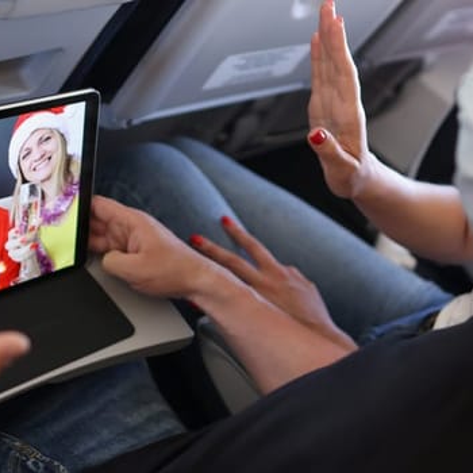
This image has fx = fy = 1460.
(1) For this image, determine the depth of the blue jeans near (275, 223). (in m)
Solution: 1.47
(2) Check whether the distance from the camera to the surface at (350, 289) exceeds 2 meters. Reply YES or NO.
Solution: NO
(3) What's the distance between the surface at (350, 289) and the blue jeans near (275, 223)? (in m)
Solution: 0.11
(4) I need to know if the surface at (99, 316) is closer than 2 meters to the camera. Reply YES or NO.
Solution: YES
